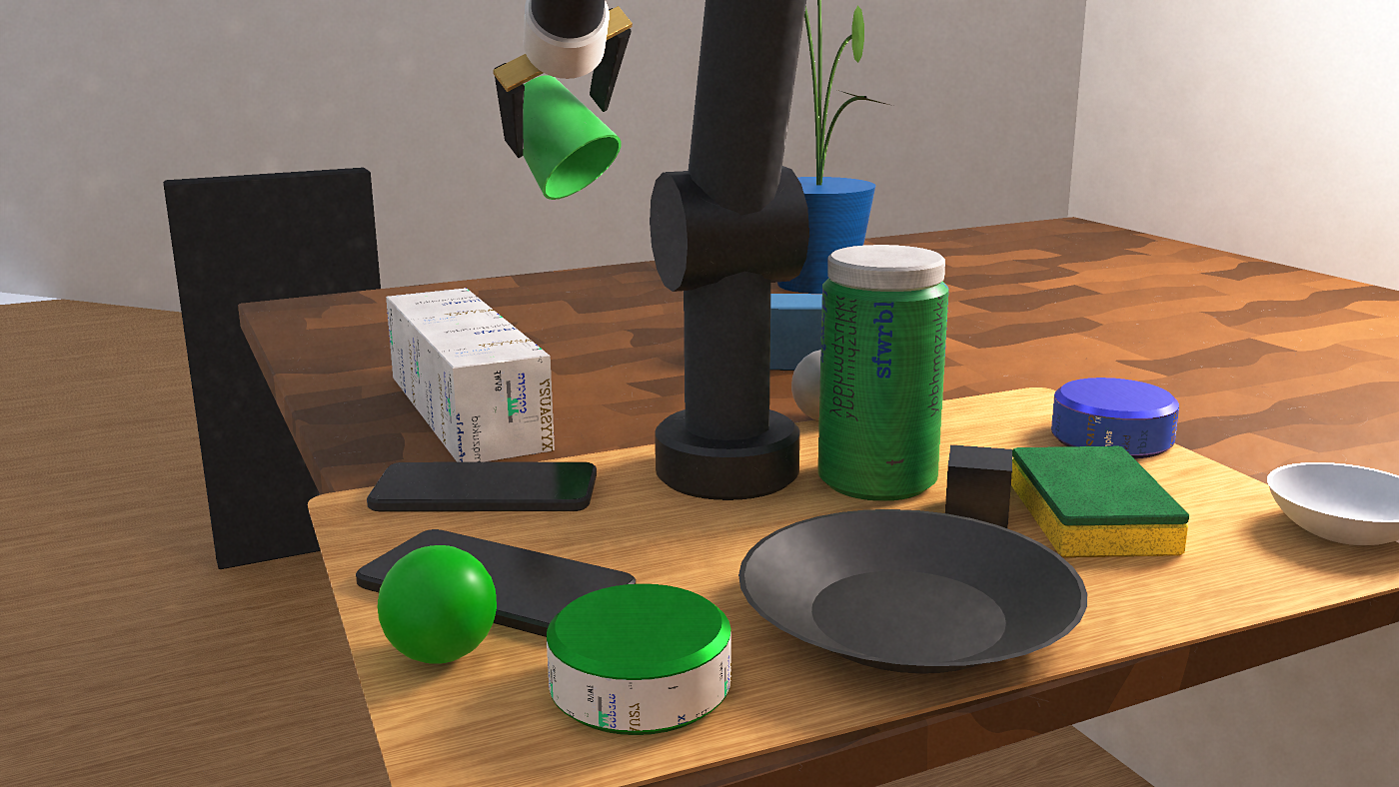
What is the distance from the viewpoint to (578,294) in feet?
4.413

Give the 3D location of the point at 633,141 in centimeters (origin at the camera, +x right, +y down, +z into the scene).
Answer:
(-19.3, -73.4, 361.3)

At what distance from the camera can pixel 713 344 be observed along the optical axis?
2.569 feet

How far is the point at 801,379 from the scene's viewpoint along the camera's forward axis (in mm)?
917

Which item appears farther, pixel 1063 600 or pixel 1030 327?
pixel 1030 327

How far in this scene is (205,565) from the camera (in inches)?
98.05

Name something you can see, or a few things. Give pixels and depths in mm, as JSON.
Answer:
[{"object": "can", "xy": [1115, 415], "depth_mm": 850}, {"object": "jar", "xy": [881, 371], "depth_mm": 761}]

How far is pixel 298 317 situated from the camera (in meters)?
1.259

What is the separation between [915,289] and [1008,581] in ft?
0.620

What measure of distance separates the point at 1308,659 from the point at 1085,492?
3.162 feet

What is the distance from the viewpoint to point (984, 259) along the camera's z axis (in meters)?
1.503

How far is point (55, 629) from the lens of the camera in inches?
88.39

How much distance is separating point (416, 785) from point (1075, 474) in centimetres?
44.3

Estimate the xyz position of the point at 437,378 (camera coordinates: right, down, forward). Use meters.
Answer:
(-0.188, -0.011, 0.890)

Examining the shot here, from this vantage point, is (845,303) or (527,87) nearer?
(845,303)

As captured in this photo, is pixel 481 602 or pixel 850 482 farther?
pixel 850 482

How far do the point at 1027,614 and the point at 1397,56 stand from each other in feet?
3.250

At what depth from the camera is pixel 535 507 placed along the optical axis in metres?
0.779
